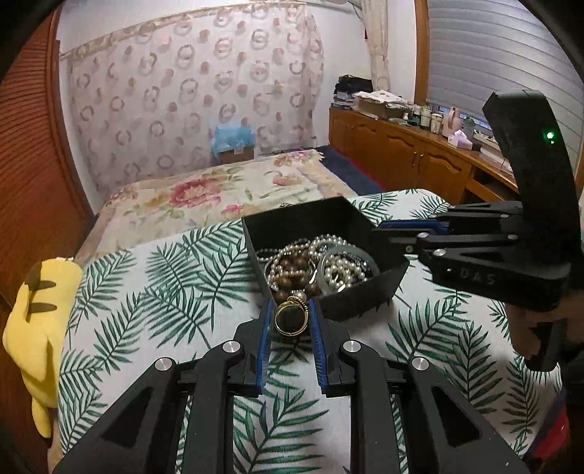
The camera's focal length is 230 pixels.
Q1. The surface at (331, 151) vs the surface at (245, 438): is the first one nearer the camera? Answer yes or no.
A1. no

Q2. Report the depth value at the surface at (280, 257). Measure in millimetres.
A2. about 250mm

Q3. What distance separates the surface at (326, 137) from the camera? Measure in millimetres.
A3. about 2174mm

